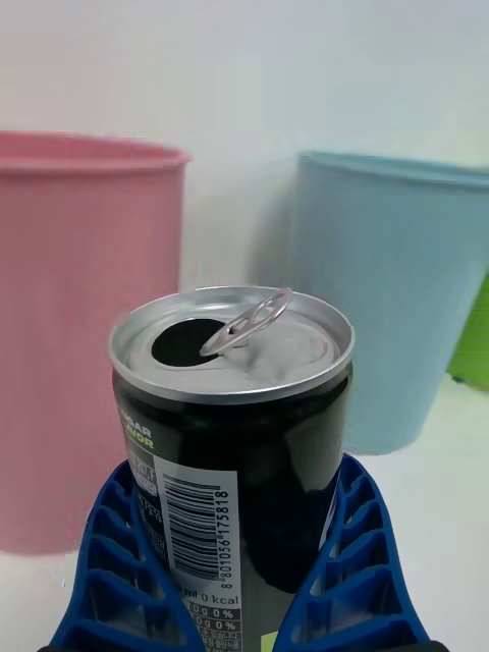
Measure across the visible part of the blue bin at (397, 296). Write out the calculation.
Actual size: about 26.2 cm
Edge pixels: (375, 452), (395, 160)
Apparent size = sqrt((395 - 375)^2 + (452 - 160)^2) = 293 px
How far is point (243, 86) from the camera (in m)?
0.324
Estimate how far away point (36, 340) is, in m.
0.171
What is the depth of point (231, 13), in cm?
29.8
